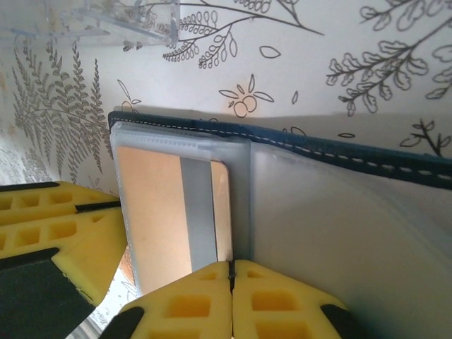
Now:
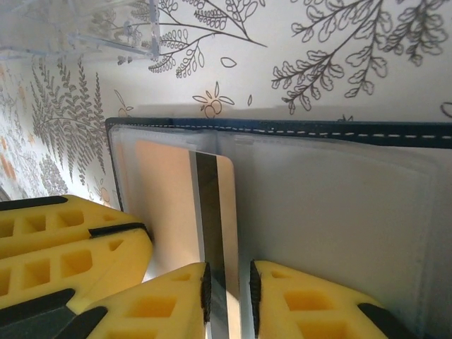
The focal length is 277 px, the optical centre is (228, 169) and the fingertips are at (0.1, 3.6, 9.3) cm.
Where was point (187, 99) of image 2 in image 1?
[211, 93]
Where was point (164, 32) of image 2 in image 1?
[186, 14]
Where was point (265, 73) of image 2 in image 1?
[318, 67]
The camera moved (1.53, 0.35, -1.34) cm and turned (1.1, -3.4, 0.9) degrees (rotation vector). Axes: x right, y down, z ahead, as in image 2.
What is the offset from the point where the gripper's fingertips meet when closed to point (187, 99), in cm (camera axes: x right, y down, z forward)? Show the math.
Same point in image 1: (211, 93)
Lens distortion: small
Without the rotation = (211, 93) rotated by (-1.1, 3.4, -0.9) degrees = (226, 99)
Shift in x = 226 - 187 = 39 px
Pixels from centre = 226 - 228 = -2 px
Depth = (focal length * move right - pixels from centre * move ahead) / shift = (277 * 1.53 - (-2) * (-1.34)) / 39 = (423.81 - 2.68) / 39 = 421.13 / 39 = 10.8 cm
Right of the camera = (x - centre x) * depth / focal length = (187 - 228) * 10.8 / 277 = -1.6 cm
Down from the camera = (y - centre y) * depth / focal length = (99 - 169) * 10.8 / 277 = -2.7 cm
From the fingertips = (right, down, depth) - fingertips = (-1.6, -2.7, 10.8) - (0.1, 3.6, 9.3) = (-1.7, -6.3, 1.5) cm
Between the fingers? no
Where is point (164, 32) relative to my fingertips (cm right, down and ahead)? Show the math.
Same point in image 1: (186, 14)
Lens distortion: small
Without the rotation = (186, 14) rotated by (-1.1, 3.4, -0.9) degrees = (201, 23)
Shift in x = 201 - 164 = 37 px
Pixels from centre = 201 - 228 = -27 px
Depth = (focal length * move right - pixels from centre * move ahead) / shift = (277 * 1.53 - (-27) * (-1.34)) / 37 = (423.81 - 36.18) / 37 = 387.63 / 37 = 10.5 cm
Right of the camera = (x - centre x) * depth / focal length = (164 - 228) * 10.5 / 277 = -2.4 cm
Down from the camera = (y - centre y) * depth / focal length = (32 - 169) * 10.5 / 277 = -5.2 cm
From the fingertips = (right, down, depth) - fingertips = (-2.4, -5.2, 10.5) - (0.1, 3.6, 9.3) = (-2.5, -8.8, 1.2) cm
Between the fingers? no
